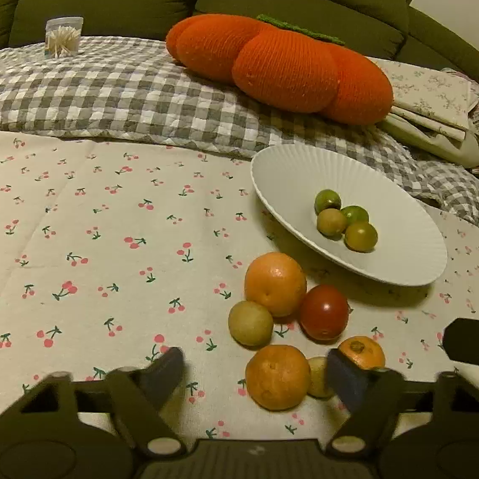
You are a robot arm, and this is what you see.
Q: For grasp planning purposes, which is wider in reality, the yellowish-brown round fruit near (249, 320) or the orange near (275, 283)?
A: The orange.
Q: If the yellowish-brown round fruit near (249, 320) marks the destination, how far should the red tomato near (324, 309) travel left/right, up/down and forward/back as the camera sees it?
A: 4.8 centimetres left; 0.5 centimetres down; 1.6 centimetres back.
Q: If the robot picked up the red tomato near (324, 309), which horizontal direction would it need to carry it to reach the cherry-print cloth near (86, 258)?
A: Left.
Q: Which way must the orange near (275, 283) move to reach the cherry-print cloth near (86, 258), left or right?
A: Left.
